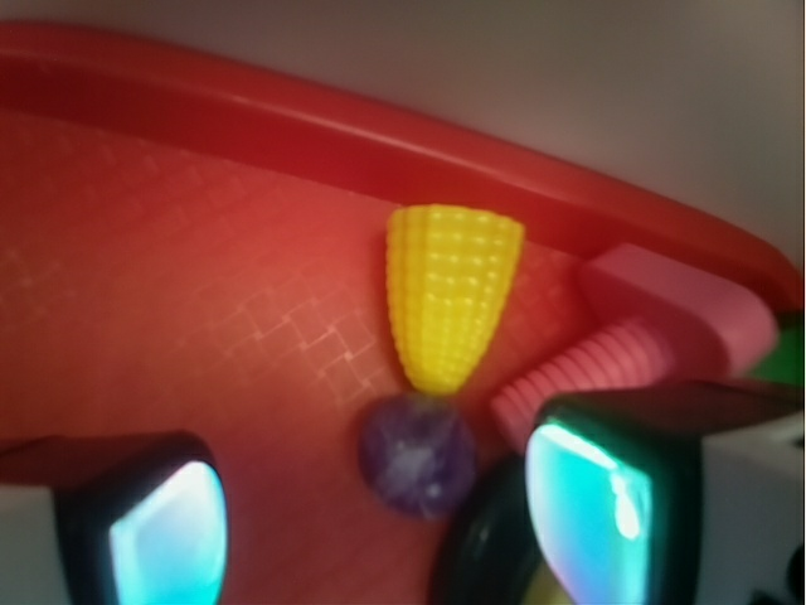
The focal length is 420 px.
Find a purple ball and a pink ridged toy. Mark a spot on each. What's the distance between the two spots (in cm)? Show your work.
Purple ball: pixel (416, 455), depth ≈ 8.4 cm
Pink ridged toy: pixel (629, 347), depth ≈ 9.6 cm
Difference across the image ≈ 5.6 cm
Depth difference = 9.6 − 8.4 = 1.2 cm
Total distance = √(difference across the image² + depth difference²) = √(5.6² + 1.2²) = 5.7 cm
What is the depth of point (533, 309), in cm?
11.8
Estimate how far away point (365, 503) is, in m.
0.103
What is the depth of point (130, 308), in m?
0.099
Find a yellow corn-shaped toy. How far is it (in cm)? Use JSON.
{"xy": [448, 290], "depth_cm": 9.1}
